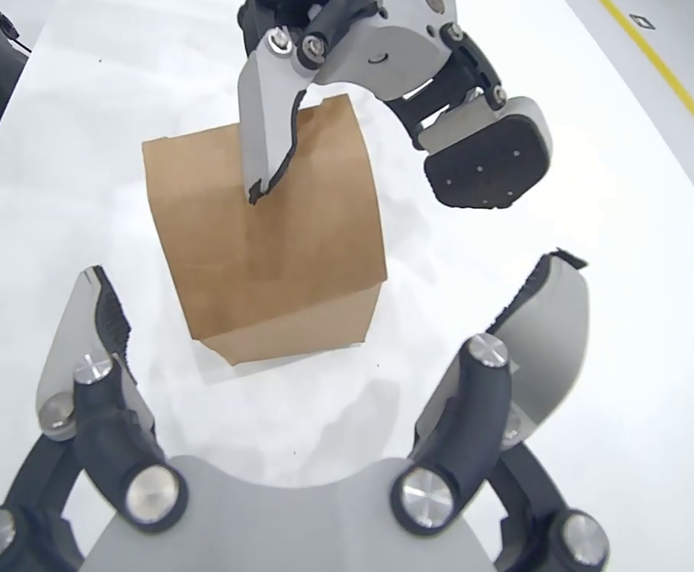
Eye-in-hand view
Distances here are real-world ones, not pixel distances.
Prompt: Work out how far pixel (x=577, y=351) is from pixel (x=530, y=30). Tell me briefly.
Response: 0.454 metres

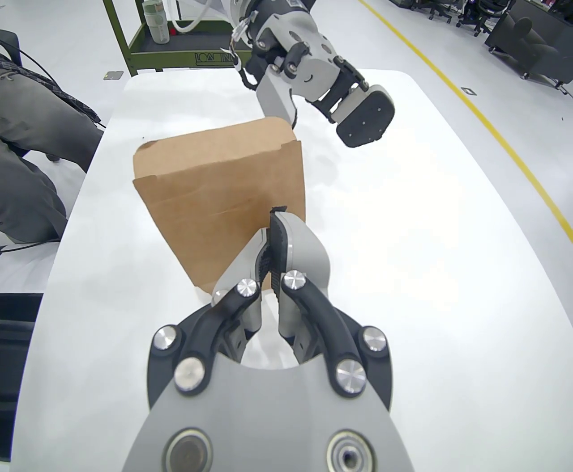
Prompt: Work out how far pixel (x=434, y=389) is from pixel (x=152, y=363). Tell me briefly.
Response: 0.252 metres

